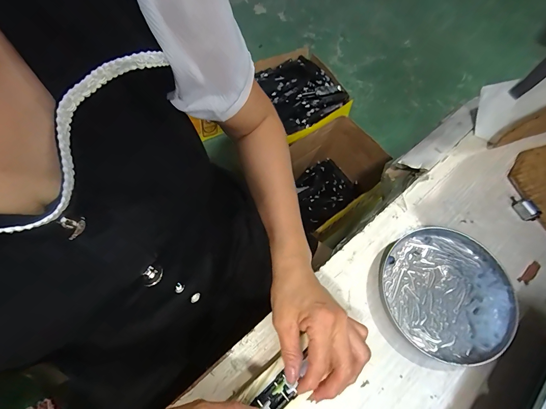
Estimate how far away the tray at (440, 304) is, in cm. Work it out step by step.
Edges: (380, 295), (515, 295)
Physical size ~ 15.7 cm
Size in the image = 515 - 380 = 135 px
Focal length ~ 290 px
Distance from the camera = focal length * physical size / size in the image = 290 * 15.7 / 135 = 33.7 cm
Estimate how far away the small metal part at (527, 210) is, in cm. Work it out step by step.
Edges: (512, 196), (532, 220)
Physical size ~ 4.1 cm
Size in the image = sqrt((532 - 512)**2 + (220 - 196)**2) = 31 px
Distance from the camera = focal length * physical size / size in the image = 290 * 4.1 / 31 = 38.4 cm
